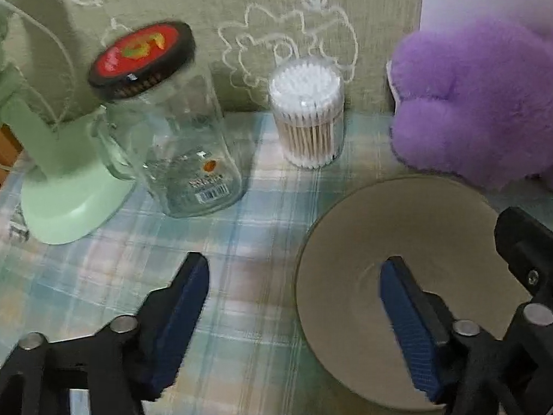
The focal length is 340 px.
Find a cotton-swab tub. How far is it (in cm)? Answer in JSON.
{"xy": [308, 113], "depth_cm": 23.1}
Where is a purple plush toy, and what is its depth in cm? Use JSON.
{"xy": [502, 108], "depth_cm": 20.4}
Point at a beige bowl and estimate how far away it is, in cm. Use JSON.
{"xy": [434, 236], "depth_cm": 17.6}
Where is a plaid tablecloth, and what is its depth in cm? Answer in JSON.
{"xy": [126, 271], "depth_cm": 23.8}
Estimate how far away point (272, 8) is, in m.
0.26
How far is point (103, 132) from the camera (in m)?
0.21
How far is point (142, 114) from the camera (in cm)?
17.9
